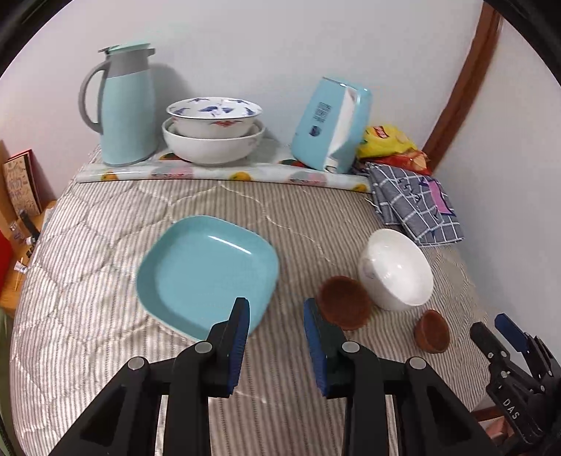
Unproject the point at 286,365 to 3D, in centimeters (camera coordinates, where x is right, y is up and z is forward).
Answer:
(0.7, -14.6, 21.1)

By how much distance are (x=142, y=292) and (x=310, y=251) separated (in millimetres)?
229

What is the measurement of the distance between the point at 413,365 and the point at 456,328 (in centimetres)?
38.4

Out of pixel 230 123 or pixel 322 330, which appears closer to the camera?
pixel 322 330

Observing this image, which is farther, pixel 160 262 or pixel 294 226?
pixel 294 226

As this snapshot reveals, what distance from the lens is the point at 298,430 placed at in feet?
0.531

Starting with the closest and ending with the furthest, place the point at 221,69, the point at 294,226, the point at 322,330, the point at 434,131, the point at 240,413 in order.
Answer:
the point at 322,330, the point at 240,413, the point at 294,226, the point at 221,69, the point at 434,131

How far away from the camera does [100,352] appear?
15.9cm

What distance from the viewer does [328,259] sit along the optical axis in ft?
1.065

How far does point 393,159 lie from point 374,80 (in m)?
0.222

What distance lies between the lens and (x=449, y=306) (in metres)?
0.322

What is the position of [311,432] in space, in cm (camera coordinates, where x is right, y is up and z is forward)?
(3.4, -21.1, 16.1)

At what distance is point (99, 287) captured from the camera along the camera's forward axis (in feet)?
0.681

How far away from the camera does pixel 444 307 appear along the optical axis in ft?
1.039

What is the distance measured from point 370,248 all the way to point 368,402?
266 millimetres

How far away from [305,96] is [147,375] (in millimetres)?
575

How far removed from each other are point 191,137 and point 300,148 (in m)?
0.228

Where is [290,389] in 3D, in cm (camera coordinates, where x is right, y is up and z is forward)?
(1.2, -16.8, 19.2)

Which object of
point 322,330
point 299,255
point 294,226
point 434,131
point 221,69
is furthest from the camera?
point 434,131

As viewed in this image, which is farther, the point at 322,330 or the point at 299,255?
the point at 299,255

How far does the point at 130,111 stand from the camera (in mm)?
297

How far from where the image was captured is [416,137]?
610 mm

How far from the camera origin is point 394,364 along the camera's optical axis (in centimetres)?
6.7
